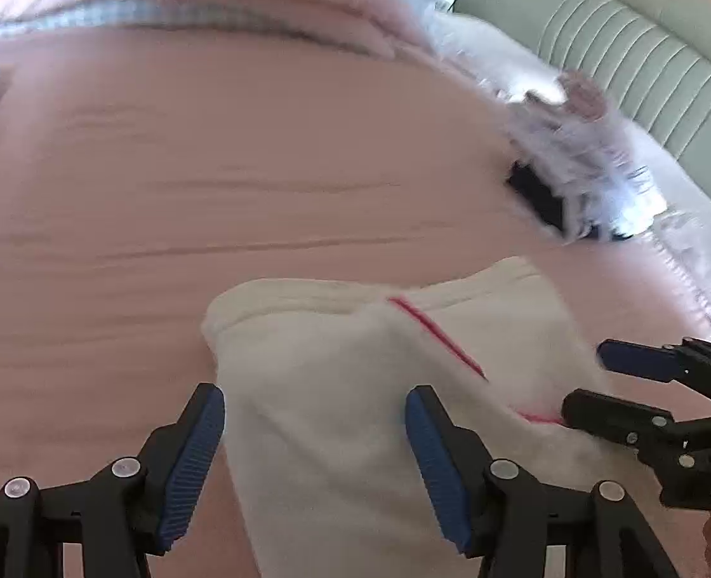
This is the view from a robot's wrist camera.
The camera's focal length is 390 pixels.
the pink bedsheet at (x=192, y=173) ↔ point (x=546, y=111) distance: 14 inches.
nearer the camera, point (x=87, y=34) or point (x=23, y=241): Point (x=23, y=241).
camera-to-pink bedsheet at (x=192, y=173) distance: 10 inches.
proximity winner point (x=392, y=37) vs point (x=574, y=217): Point (x=574, y=217).
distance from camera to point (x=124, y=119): 11 inches.
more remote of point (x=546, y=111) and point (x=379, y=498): Point (x=546, y=111).
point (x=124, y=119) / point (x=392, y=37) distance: 20 inches.
